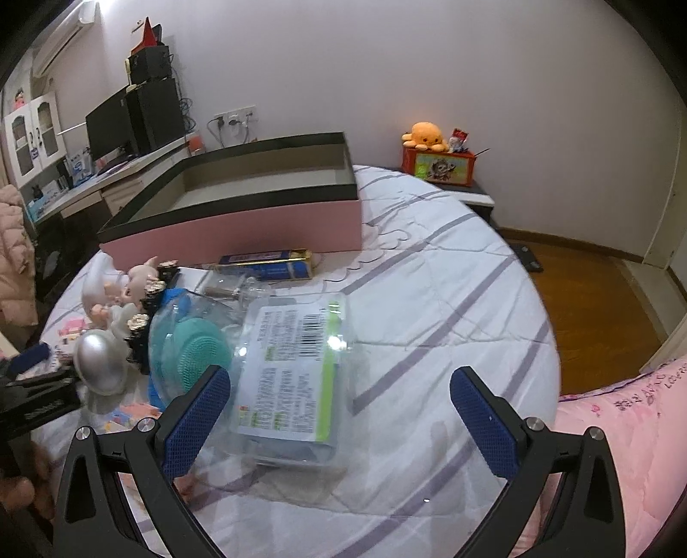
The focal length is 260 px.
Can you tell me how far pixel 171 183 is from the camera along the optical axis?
13.16 inches

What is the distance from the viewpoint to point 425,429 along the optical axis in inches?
4.57

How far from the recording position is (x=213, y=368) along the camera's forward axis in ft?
0.33

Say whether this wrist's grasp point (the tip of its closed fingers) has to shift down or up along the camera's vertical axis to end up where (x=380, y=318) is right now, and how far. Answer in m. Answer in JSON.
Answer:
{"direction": "up", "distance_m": 0.021}

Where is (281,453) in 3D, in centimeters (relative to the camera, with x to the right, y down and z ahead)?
(-2.5, 6.9, 9.8)

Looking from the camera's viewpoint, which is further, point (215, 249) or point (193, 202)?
point (193, 202)

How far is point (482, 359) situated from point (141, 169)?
1.28 m

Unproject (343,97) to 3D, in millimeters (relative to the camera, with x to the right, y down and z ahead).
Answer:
(24, -955, 1024)

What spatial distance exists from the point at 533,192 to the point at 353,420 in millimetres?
1768

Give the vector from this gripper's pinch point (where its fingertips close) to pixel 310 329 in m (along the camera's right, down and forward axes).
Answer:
(-0.015, -0.019, 0.000)

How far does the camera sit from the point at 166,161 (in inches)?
37.42

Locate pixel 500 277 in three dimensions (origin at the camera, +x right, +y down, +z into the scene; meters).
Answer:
(0.134, -0.014, 0.190)

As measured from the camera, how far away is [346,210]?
7.85 inches

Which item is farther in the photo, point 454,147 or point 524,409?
point 454,147

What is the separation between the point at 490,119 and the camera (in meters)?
0.99

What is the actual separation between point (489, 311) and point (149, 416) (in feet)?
0.71

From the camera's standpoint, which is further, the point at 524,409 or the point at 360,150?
the point at 360,150

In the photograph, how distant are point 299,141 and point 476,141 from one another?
4.029ft

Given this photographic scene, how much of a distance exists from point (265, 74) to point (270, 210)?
4.239 ft

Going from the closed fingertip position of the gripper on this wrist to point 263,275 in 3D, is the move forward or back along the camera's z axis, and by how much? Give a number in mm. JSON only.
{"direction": "forward", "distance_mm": 71}

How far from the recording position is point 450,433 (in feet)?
0.37

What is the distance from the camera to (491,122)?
1.00 m

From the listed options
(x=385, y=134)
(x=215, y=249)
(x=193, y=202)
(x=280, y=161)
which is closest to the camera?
(x=215, y=249)

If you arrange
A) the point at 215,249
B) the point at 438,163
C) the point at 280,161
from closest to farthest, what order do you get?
1. the point at 215,249
2. the point at 280,161
3. the point at 438,163

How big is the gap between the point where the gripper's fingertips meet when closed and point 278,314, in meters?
0.04

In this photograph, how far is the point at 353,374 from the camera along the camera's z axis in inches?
5.65

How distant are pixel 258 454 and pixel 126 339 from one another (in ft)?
0.35
